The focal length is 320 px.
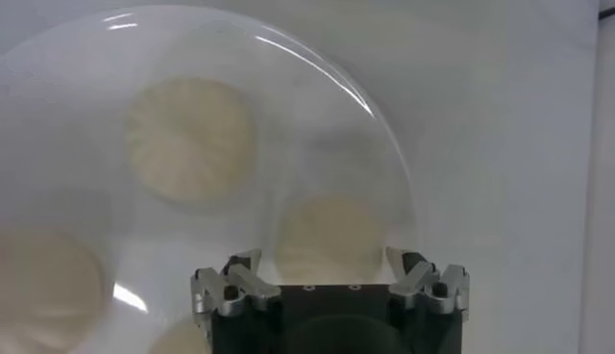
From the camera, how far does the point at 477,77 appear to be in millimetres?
284

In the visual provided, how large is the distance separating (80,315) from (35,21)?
0.189 metres

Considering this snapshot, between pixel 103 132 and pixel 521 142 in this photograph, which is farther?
pixel 521 142

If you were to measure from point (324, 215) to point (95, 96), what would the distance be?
172mm

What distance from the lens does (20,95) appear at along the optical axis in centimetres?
18.2

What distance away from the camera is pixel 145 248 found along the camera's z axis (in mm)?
212

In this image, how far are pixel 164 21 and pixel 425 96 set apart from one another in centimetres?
20.5

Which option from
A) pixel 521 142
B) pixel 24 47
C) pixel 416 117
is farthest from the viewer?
pixel 521 142

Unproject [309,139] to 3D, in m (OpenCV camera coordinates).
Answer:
(0.000, -0.032, 0.238)

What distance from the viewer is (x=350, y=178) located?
24.7 cm

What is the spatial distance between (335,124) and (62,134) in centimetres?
17.9

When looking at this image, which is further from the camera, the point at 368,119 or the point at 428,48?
the point at 428,48

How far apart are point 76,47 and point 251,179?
132 mm

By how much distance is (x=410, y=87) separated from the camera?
0.875 ft

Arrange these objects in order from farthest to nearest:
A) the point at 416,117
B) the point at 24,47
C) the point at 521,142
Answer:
the point at 521,142 → the point at 416,117 → the point at 24,47

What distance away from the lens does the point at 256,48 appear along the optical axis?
0.714ft

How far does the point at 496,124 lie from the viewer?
289mm

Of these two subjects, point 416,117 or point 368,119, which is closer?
point 368,119

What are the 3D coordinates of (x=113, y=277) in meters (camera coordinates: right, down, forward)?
(-0.129, 0.062, 0.207)

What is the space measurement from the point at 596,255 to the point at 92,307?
0.437 metres

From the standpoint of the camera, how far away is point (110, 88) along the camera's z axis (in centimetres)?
19.9

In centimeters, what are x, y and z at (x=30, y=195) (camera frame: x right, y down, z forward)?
(-17.1, 0.8, 19.2)

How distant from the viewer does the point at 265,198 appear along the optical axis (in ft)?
0.761
